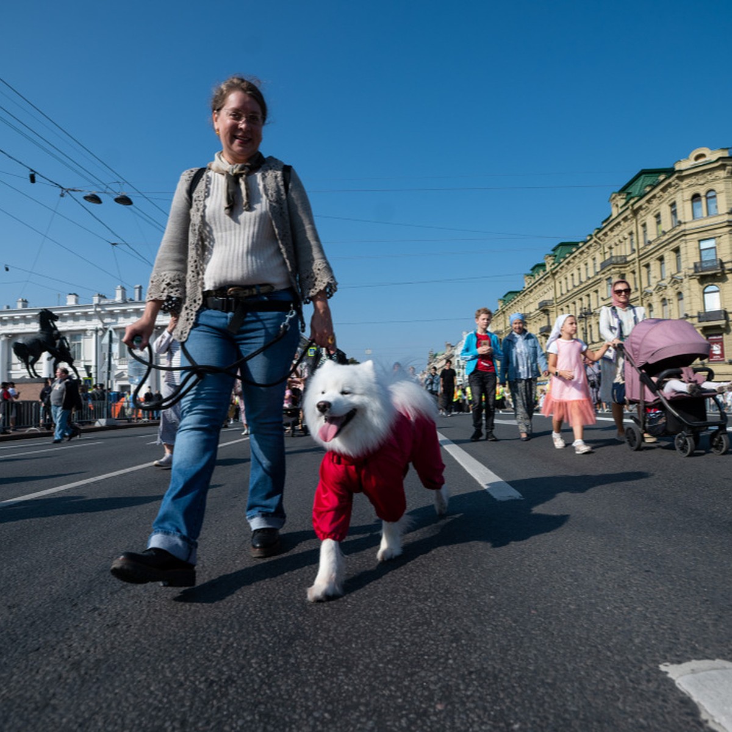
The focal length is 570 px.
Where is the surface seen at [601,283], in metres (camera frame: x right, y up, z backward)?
(23.30, 8.19, -56.00)

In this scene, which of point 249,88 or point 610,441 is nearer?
point 249,88

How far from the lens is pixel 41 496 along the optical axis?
501 cm

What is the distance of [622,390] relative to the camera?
738 cm

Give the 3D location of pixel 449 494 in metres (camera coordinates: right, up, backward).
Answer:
(0.64, -0.98, -4.33)

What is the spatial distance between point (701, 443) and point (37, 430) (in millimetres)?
19470

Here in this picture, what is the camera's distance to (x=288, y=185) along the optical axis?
291cm

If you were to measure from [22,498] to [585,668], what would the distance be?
5.03 m

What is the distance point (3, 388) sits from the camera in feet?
65.8

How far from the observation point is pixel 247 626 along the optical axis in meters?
1.92

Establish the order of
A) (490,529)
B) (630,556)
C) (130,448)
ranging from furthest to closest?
1. (130,448)
2. (490,529)
3. (630,556)

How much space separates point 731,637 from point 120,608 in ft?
6.83

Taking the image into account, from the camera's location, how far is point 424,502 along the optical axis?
409cm

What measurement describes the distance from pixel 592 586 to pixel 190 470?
66.3 inches

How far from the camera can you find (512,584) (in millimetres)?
2225

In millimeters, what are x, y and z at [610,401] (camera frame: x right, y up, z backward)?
(3427, -491, -7910)

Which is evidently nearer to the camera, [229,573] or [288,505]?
[229,573]

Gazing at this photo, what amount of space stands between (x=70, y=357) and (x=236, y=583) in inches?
788

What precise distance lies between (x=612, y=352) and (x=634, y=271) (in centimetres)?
4843

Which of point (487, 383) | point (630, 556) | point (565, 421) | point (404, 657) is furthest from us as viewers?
point (487, 383)

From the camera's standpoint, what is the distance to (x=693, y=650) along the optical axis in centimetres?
162

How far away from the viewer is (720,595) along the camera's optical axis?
2033 millimetres

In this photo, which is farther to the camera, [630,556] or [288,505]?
[288,505]
